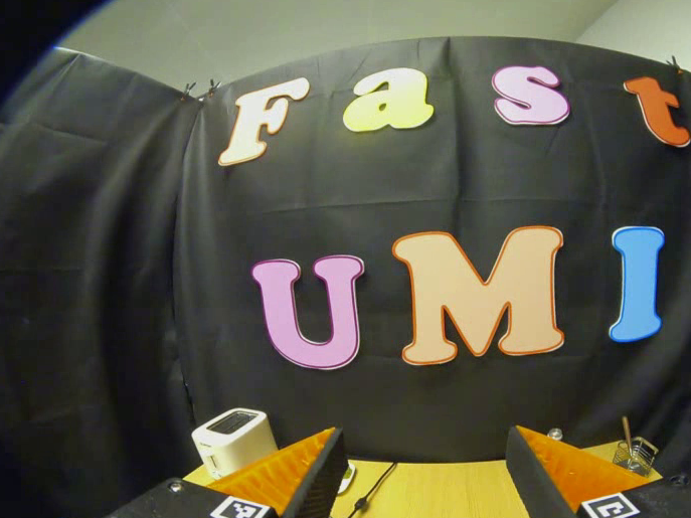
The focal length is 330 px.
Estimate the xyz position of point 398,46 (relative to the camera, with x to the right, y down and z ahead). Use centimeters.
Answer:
(10.2, -73.3, 76.7)

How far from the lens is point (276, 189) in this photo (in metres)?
0.83

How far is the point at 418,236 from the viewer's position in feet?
2.13

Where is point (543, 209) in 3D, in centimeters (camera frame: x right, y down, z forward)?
(41.3, -13.2, 58.7)

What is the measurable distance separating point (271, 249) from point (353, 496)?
68.7 cm

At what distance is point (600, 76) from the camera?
1.829 feet

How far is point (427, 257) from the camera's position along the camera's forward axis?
2.095ft

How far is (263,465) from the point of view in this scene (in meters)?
0.10

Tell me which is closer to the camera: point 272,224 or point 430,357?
point 430,357

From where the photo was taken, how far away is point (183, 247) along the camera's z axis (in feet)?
3.15

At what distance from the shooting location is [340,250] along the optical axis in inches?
28.68

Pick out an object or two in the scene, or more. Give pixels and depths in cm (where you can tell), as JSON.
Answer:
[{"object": "black cable", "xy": [365, 497]}, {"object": "glass jar", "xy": [637, 456]}, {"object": "white toaster", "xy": [233, 440], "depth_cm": 60.1}]

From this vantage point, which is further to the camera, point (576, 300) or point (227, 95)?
point (227, 95)

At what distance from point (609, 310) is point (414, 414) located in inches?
20.57

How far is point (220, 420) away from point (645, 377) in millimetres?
1083

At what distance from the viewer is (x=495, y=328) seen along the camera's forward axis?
23.16 inches

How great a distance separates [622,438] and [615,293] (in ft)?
1.47
